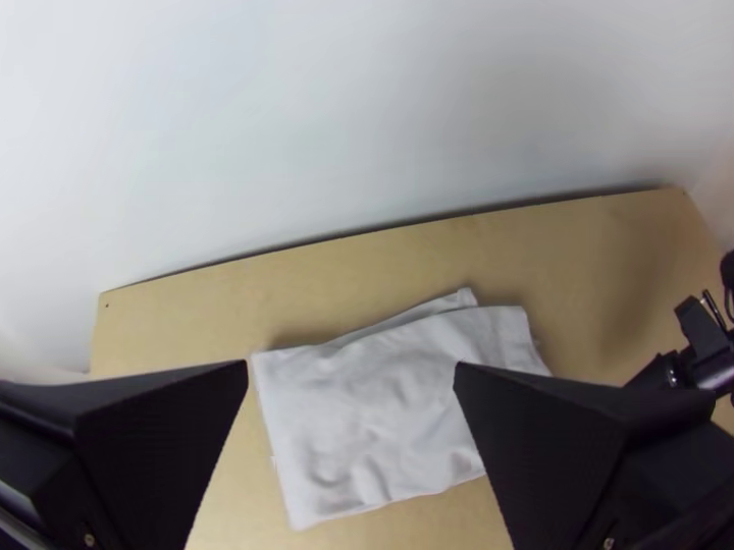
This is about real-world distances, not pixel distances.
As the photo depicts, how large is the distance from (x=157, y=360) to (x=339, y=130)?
0.376 m

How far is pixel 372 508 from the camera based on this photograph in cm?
32.2

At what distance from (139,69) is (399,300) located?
1.277 ft

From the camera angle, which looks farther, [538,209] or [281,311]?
[538,209]

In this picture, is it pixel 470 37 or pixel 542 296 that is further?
pixel 542 296

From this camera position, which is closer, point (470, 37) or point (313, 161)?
point (470, 37)

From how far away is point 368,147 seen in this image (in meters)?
0.386

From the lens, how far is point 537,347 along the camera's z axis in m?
0.404

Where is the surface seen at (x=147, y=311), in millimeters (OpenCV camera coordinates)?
(-320, 53, 443)

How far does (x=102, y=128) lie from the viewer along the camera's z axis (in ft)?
0.830

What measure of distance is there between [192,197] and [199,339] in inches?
7.31

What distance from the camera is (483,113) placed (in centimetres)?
37.3

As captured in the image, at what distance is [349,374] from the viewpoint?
39.0cm

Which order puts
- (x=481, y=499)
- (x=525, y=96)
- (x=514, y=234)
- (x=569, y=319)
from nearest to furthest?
(x=481, y=499) → (x=525, y=96) → (x=569, y=319) → (x=514, y=234)

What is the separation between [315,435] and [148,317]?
0.295m

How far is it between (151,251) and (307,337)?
0.254 metres

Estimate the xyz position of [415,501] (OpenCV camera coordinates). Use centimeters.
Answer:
(5.5, 24.7, 32.4)

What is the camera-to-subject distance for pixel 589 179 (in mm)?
528

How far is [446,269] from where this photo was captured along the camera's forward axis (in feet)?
1.514

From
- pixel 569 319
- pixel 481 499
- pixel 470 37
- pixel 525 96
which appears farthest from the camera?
pixel 569 319

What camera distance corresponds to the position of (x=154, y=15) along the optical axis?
0.609 ft

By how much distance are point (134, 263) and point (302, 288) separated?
0.850 feet

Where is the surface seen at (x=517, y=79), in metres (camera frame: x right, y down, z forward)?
(0.176, -0.225, 0.335)
